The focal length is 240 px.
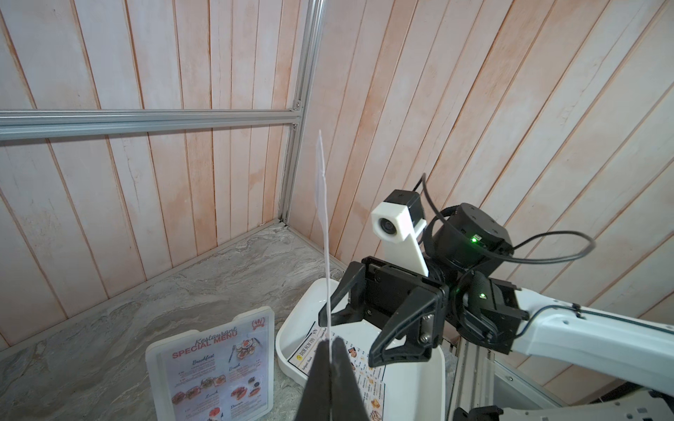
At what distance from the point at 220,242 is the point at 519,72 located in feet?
2.808

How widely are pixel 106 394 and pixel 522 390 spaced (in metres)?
0.907

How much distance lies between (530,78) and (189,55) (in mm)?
683

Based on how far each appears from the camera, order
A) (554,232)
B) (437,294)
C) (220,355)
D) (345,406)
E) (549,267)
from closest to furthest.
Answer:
(345,406) → (437,294) → (220,355) → (554,232) → (549,267)

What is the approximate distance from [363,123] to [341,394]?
676mm

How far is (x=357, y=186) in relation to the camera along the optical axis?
73.9 centimetres

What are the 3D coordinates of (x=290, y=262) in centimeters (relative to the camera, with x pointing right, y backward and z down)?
(-13.0, -74.7, 14.2)

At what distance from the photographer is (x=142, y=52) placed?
410 millimetres

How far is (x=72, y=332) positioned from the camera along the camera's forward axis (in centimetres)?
46.0

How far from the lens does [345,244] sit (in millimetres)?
828

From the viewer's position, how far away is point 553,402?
0.598 metres

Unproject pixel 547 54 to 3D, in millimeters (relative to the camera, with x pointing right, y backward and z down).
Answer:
(416, -453, -290)

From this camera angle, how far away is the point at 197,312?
1.810 feet

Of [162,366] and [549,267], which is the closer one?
[162,366]

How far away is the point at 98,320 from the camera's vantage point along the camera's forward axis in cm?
48.8

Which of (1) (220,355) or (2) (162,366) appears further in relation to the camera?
(1) (220,355)

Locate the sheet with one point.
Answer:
[325,218]

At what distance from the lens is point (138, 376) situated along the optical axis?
433mm
